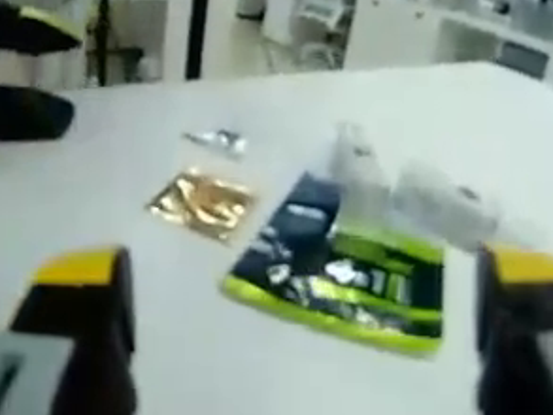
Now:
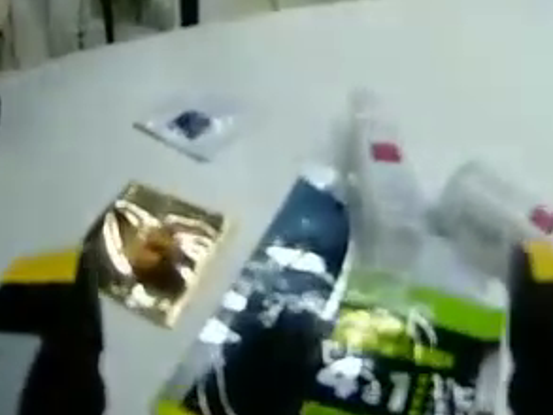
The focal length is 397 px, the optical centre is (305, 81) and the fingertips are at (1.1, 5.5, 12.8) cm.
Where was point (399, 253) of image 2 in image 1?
[374, 207]
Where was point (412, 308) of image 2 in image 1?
[384, 241]
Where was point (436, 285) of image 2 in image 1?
[401, 233]
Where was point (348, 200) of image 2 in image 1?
[338, 186]
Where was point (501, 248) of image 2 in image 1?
[443, 213]
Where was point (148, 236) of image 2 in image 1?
[201, 196]
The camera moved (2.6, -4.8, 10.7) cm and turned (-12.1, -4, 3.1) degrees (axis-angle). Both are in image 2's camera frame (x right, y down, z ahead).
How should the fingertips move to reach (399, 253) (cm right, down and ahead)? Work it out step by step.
Match in image 1: (374, 207)
Lens distortion: large, but it mostly cancels out here
Corrected for the turn = (374, 207) rotated by (12.1, 4, -3.1) degrees = (404, 116)
Disparity in y = 116 − 253 = -137 px
Pixels from centre = 116 − 81 = 35 px
Depth = (focal length × move down − pixels from centre × move ahead) / disparity = (397 × (-4.8) − 35 × 10.7) / (-137) = (-1905.6 − 374.5) / (-137) = -2280.1 / (-137) = 16.6 cm
Right of the camera ≈ 4.3 cm
Down from the camera ≈ 7.9 cm
Offset = (right, down, depth) − fingertips = (4.3, 7.9, 16.6) − (1.1, 5.5, 12.8) = (3.2, 2.4, 3.8) cm
If I closed now, would that point be between the fingertips? no
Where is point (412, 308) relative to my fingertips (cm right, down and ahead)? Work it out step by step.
Match in image 1: (384, 241)
Lens distortion: too large to triangulate
Depth ≈ 14.3 cm
Right of the camera ≈ 4.5 cm
Down from the camera ≈ 9.6 cm
Offset = (right, down, depth) − fingertips = (4.5, 9.6, 14.3) − (1.1, 5.5, 12.8) = (3.4, 4.1, 1.5) cm
If I closed now, would that point be between the fingertips? no
